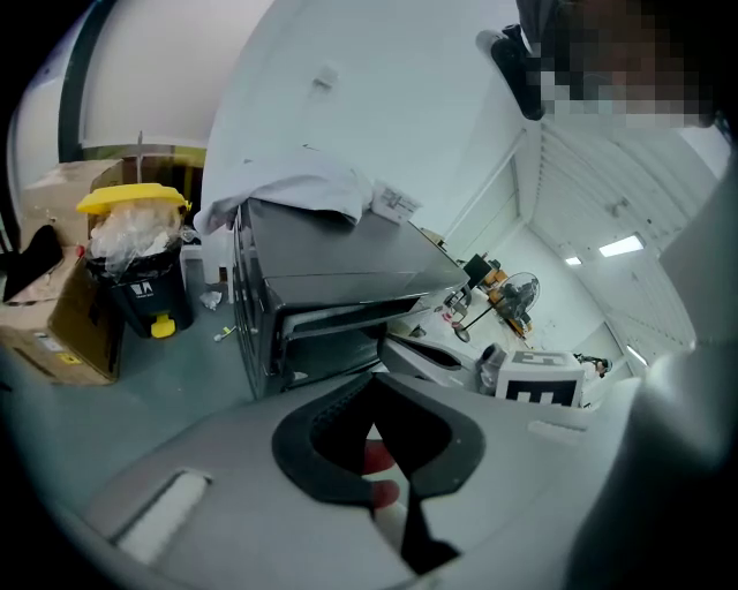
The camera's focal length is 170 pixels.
From the camera, how far is the white cloth located at (x=306, y=190)? Roughly is fine.
Answer:
Approximately 237 millimetres.
I want to know how far the spot at (x=464, y=255) is from the camera. Roughly is fine.
Answer:
Approximately 3511 millimetres.
Which sits further from the lens, the spot at (x=495, y=206) or the detergent drawer located at (x=341, y=314)?
Answer:
The spot at (x=495, y=206).
farther from camera: the spot at (x=423, y=250) or the spot at (x=264, y=236)?
Answer:
The spot at (x=423, y=250).
How much distance lies between the spot at (x=429, y=290) and the white cloth located at (x=306, y=190), point to point? Roughly is fine.
Answer:
Approximately 253 millimetres.
Determine the distance from the detergent drawer located at (x=341, y=314) to the spot at (x=495, y=206). Roughly is fine.
Answer:
Approximately 3625 millimetres.
Let me know whether the spot at (x=381, y=137) is farther from the camera than 300 millimetres.
Answer:
Yes.
What's the camera depth reading for the spot at (x=429, y=290)? Roughly is fine.
Answer:
Approximately 280 millimetres.
